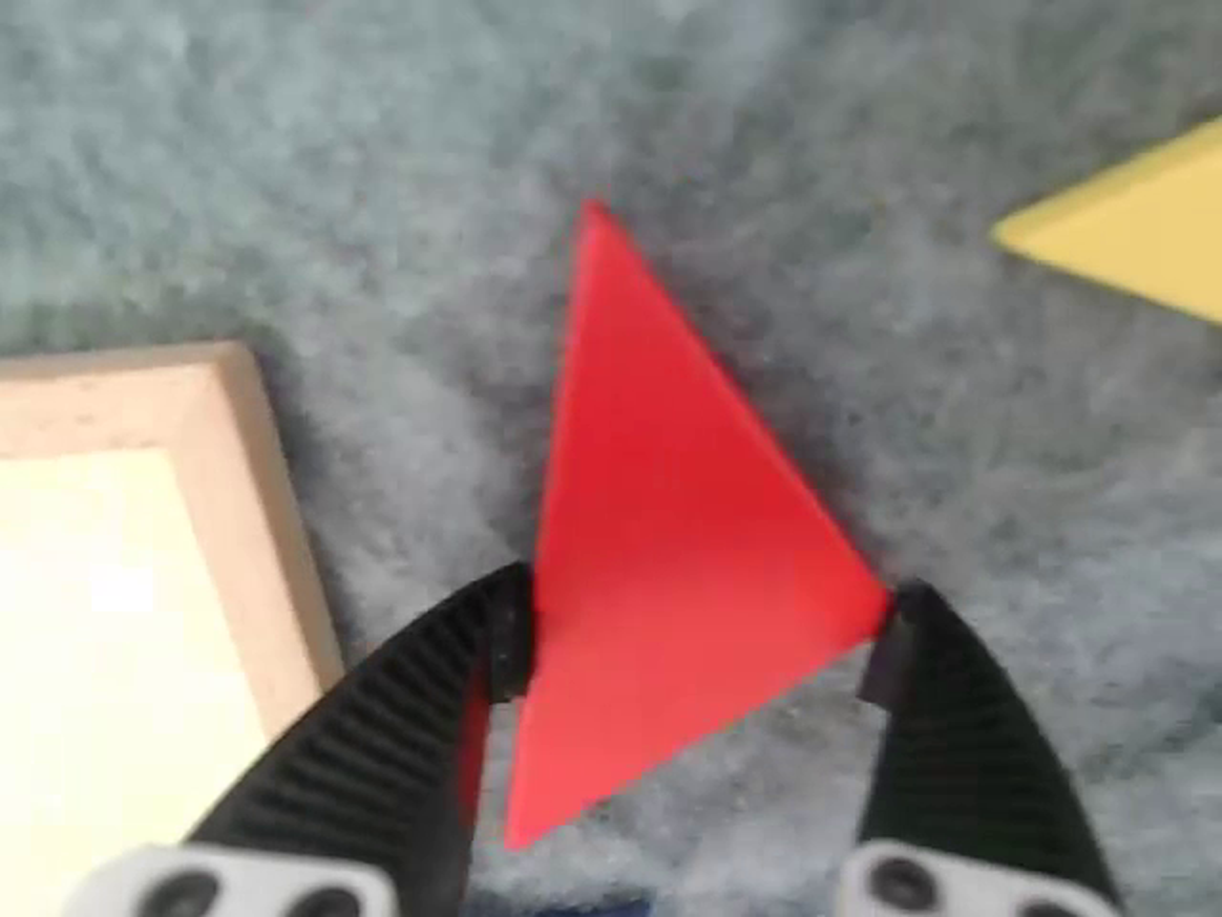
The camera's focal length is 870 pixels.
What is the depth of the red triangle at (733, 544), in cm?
10.9
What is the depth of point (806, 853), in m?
0.15
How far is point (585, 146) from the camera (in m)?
0.10
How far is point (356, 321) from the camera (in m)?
0.11
